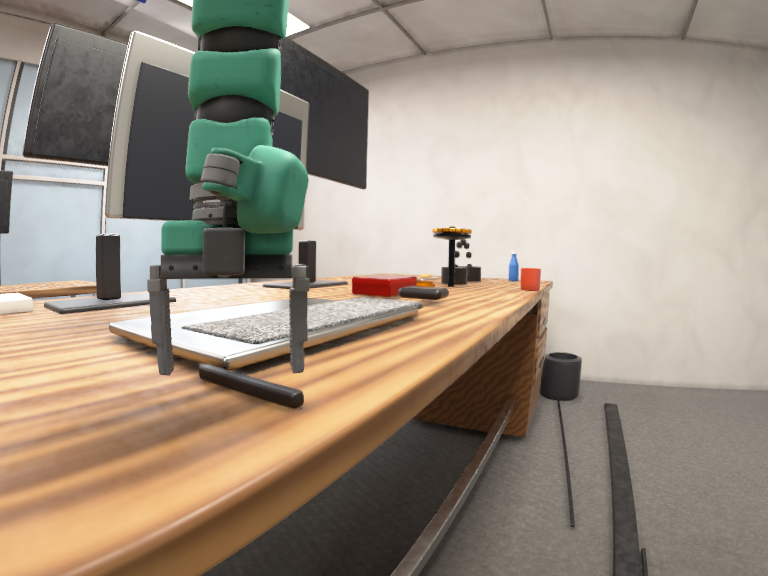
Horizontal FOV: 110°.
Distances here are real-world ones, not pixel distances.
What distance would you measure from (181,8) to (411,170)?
2291mm

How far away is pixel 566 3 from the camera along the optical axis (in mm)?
2091

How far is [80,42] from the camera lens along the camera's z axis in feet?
2.33

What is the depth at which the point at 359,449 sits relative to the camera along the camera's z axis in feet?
1.04

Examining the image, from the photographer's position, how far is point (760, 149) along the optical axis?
6.253 ft

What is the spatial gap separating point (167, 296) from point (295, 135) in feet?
2.32

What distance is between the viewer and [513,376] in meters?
1.80

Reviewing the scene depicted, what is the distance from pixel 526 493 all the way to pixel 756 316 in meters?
2.37

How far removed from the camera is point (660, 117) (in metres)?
2.29

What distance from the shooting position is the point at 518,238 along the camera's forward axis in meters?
2.89

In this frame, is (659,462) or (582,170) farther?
(582,170)

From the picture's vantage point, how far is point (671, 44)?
2.14 meters

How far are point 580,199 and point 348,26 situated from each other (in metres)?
2.23

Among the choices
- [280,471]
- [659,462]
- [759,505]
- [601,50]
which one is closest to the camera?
[280,471]

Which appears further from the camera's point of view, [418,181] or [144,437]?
[418,181]

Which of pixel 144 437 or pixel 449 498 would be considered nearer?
pixel 144 437

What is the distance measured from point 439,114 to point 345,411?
3.22 meters

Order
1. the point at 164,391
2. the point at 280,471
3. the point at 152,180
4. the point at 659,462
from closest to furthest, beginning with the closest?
the point at 280,471, the point at 164,391, the point at 152,180, the point at 659,462

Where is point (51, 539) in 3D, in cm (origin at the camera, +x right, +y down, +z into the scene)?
(-16.0, 12.1, 11.7)

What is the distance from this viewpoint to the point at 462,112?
301.5cm

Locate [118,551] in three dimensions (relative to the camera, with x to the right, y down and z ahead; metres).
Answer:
(-0.123, 0.122, 0.128)

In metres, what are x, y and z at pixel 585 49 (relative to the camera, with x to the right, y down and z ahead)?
(1.590, -1.882, 2.485)

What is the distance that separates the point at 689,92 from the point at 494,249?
2.06 metres
